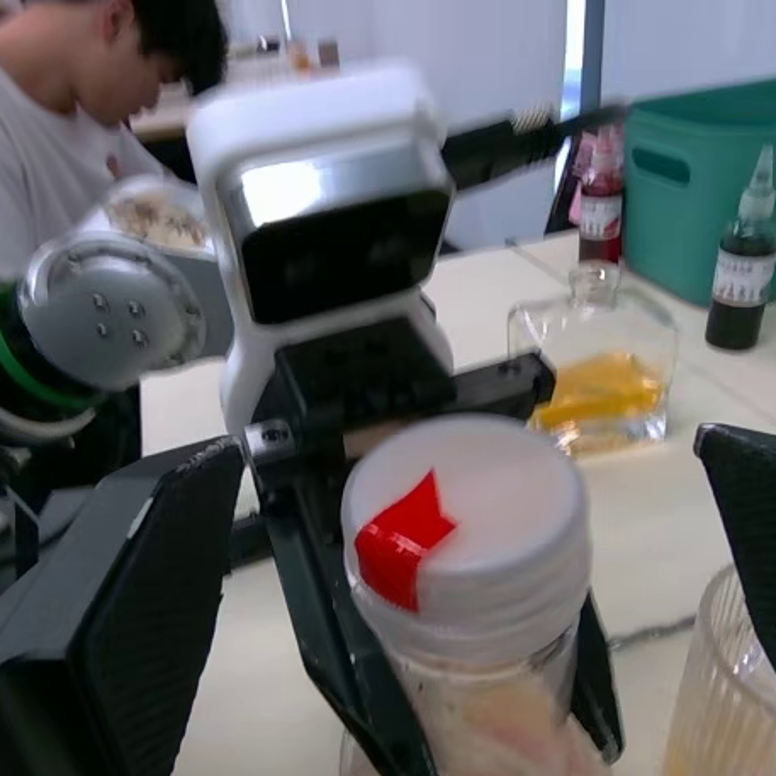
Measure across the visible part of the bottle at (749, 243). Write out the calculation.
Physical size ≈ 14.5 cm
Endpoints: (731, 348), (767, 144)
Size in pixels = √((767 − 731)² + (348 − 144)²) = 207 px
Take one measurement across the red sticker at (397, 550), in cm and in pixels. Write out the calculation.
Physical size ≈ 1.9 cm
Endpoints: (378, 593), (433, 473)
Size in pixels = √((433 − 378)² + (593 − 473)²) = 132 px
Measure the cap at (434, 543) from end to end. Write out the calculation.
Physical size ≈ 3.5 cm
Endpoints: (345, 551), (586, 530)
Size in pixels = √((586 − 345)² + (551 − 530)²) = 242 px
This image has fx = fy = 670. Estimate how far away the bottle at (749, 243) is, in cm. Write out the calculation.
Distance from the camera = focal length × physical size ÷ size in pixels = 670 × 14.5 ÷ 207 = 46.9 cm
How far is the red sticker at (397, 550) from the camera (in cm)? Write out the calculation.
Distance from the camera = focal length × physical size ÷ size in pixels = 670 × 1.9 ÷ 132 = 9.6 cm
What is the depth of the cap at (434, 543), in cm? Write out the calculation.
Distance from the camera = focal length × physical size ÷ size in pixels = 670 × 3.5 ÷ 242 = 9.7 cm
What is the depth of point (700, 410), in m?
0.451
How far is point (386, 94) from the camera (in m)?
0.122
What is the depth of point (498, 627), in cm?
9.1
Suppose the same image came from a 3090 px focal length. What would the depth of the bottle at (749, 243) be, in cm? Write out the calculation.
Distance from the camera = focal length × physical size ÷ size in pixels = 3090 × 14.5 ÷ 207 = 216.4 cm
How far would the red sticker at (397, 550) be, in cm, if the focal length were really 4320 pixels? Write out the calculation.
Distance from the camera = focal length × physical size ÷ size in pixels = 4320 × 1.9 ÷ 132 = 62.2 cm
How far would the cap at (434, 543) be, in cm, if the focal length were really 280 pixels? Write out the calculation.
Distance from the camera = focal length × physical size ÷ size in pixels = 280 × 3.5 ÷ 242 = 4.0 cm
